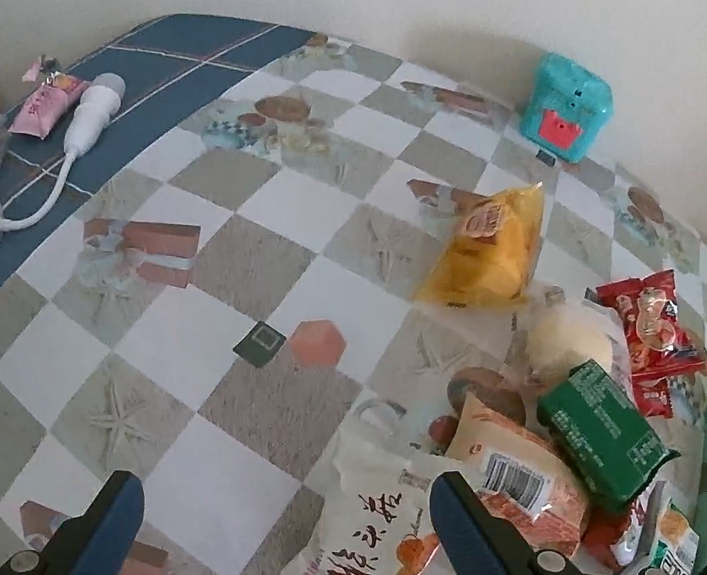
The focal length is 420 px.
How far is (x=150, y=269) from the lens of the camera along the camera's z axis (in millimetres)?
243

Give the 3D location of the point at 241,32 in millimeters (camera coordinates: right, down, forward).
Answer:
(-129, -349, 469)

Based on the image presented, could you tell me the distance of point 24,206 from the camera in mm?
265

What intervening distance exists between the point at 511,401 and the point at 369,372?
8.9 cm

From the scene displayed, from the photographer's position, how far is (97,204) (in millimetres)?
271

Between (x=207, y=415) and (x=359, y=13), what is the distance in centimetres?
49.1

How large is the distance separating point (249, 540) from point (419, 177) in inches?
11.05

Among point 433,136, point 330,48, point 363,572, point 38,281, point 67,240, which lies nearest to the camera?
point 363,572

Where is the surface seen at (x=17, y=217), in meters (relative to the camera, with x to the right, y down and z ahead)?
(-0.267, -0.073, 0.257)

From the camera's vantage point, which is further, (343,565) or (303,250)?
(303,250)

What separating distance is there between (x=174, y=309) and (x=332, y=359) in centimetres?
9.8

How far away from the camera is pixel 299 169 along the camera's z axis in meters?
0.31

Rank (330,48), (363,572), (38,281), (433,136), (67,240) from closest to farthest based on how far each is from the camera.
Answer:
(363,572)
(38,281)
(67,240)
(433,136)
(330,48)

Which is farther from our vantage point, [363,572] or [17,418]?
[17,418]

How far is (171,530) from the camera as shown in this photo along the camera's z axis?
0.16 meters

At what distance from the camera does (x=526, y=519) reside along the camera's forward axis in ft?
0.53

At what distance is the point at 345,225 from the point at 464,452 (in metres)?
0.17

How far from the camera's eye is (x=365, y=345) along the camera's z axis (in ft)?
0.77

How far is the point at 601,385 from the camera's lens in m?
0.19

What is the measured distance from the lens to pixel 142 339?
0.21m

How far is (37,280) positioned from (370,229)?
0.23 metres

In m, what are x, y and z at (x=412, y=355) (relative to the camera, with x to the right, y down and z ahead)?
(0.034, 0.038, 0.235)

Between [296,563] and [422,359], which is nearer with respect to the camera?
[296,563]
